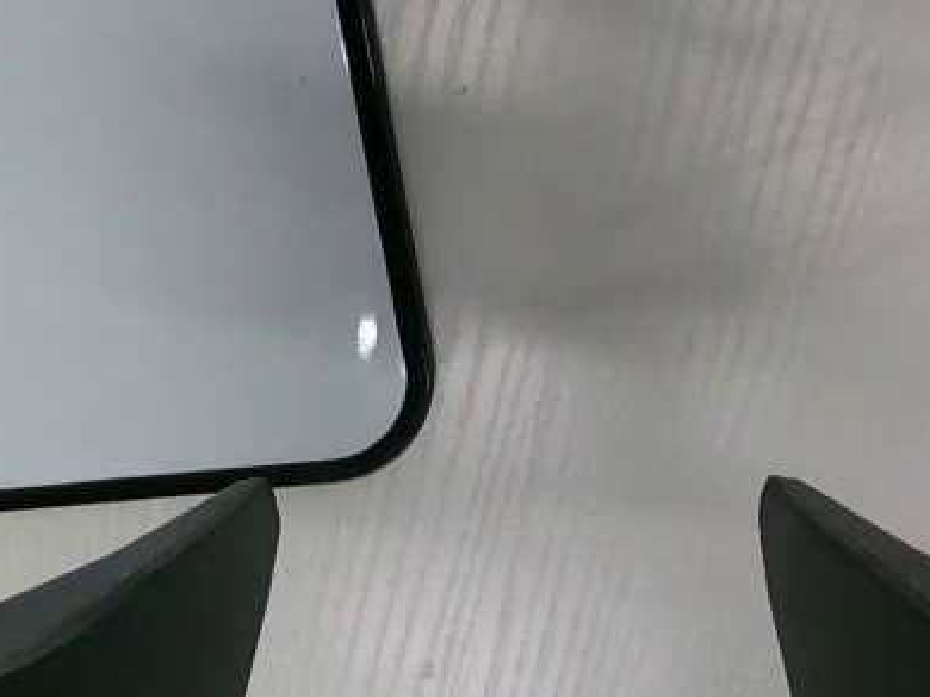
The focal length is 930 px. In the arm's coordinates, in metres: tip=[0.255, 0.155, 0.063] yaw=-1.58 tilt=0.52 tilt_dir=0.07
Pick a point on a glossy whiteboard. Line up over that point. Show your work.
Glossy whiteboard: at (77, 249)
Spot straight below the gripper: (529, 385)
Offset right in the image ≈ -0.094 m
Offset up in the image ≈ 0.029 m
Image right, in the arm's axes = (cos(yaw), sin(yaw)) = (cos(-1.58), sin(-1.58)) = (-0.009, -1.000)
Image up, in the arm's axes = (-sin(yaw), cos(yaw)) = (1.000, -0.009)
Move = offset right × image right + offset up × image up = -0.094 × (-0.009, -1.000) + 0.029 × (1.000, -0.009) = (0.030, 0.094) m
Target = tip + move = (0.255, 0.155) + (0.030, 0.094) = (0.285, 0.249) m
Distance to move = √(0.030² + 0.094²) = 0.099 m
Lined up to begin with (within 0.02 m)? 0.099 ≥ 0.02, so no
